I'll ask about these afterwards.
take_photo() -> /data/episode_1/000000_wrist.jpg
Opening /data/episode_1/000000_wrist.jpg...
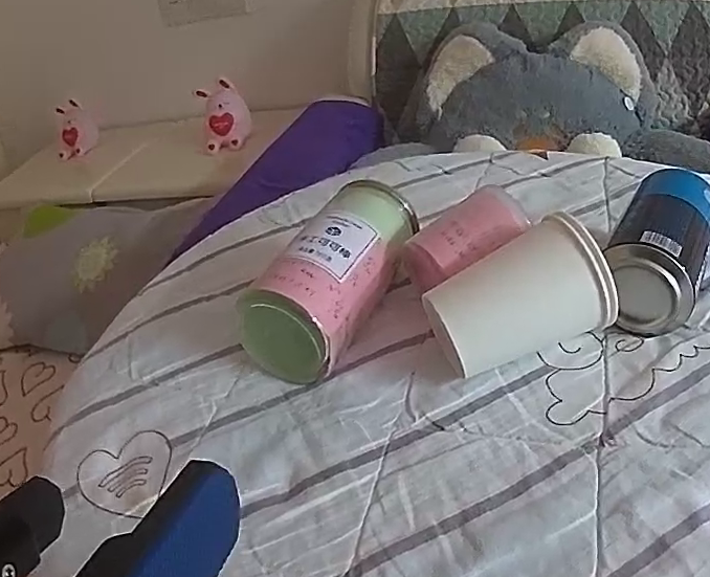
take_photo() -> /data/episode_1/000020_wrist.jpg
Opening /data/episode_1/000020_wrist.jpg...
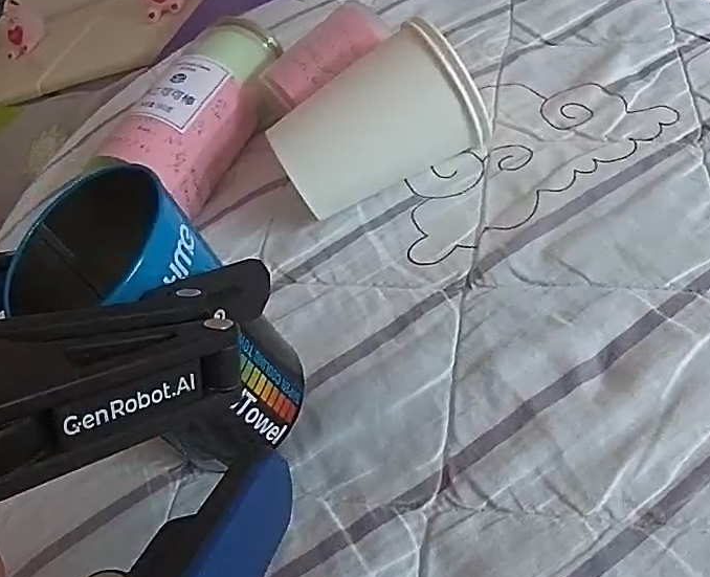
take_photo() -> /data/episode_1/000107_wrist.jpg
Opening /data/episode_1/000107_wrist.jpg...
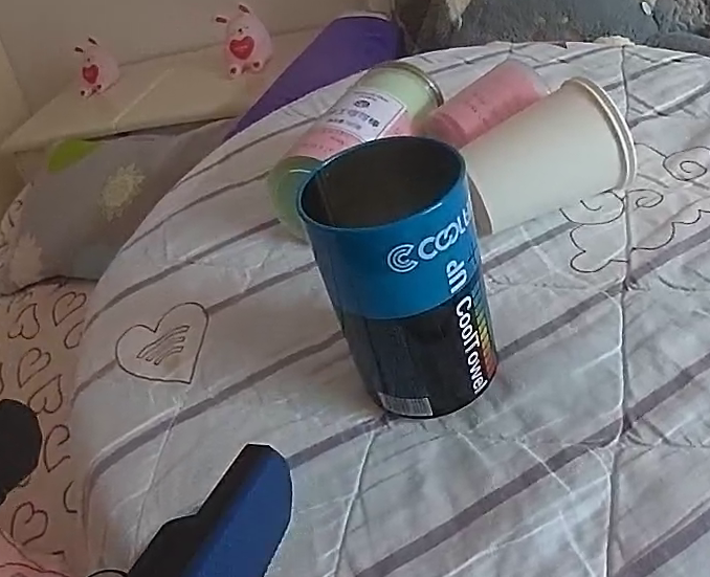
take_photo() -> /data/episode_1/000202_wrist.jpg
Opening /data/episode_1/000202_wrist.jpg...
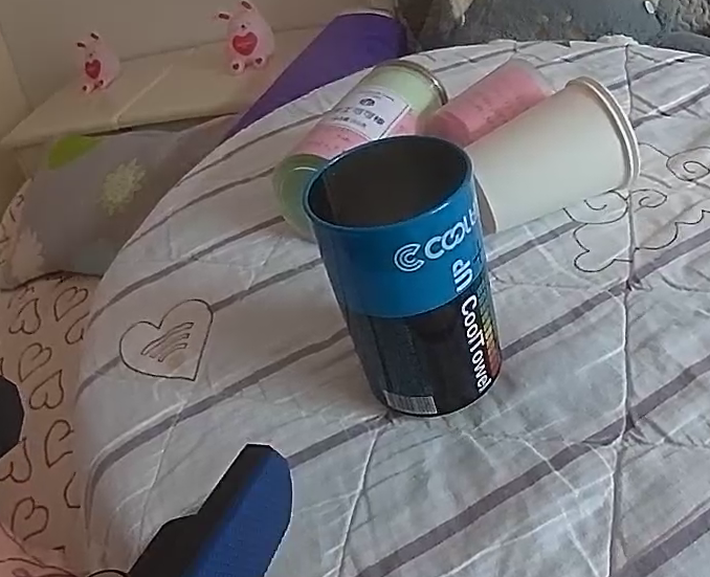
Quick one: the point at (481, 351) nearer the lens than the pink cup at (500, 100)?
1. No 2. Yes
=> 2.
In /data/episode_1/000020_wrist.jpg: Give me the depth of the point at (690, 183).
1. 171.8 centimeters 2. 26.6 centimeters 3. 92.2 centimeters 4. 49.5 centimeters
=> 2.
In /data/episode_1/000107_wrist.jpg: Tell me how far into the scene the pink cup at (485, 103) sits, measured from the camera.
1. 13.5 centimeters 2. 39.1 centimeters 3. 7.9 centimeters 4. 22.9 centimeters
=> 2.
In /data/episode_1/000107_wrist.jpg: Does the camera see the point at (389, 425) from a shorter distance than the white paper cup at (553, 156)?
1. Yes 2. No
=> 1.
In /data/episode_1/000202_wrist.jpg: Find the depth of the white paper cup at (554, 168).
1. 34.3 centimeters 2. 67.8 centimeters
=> 1.
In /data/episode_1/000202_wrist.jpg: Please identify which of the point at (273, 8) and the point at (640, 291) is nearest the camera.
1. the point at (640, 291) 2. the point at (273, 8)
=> 1.
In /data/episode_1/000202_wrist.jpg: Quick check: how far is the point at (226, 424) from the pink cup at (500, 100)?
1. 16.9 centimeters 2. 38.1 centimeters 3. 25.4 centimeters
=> 3.
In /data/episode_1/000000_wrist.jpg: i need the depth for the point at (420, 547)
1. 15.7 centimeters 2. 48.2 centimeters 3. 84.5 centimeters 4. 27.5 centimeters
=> 4.
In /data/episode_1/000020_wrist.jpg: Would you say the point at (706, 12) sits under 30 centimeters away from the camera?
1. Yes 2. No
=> 2.
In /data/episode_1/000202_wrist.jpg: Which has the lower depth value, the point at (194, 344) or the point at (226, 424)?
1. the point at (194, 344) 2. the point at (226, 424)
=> 2.
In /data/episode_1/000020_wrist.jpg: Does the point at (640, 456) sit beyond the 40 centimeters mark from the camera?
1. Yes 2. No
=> 2.
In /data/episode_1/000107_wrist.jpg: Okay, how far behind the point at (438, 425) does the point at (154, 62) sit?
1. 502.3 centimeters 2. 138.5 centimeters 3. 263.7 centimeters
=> 2.
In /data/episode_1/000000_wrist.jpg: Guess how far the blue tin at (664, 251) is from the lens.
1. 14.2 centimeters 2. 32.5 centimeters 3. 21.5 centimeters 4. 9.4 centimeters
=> 2.
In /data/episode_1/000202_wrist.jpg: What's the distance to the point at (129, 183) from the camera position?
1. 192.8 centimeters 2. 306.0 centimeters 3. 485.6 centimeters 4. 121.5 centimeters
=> 4.
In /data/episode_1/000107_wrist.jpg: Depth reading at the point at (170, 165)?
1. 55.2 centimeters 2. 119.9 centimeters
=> 2.
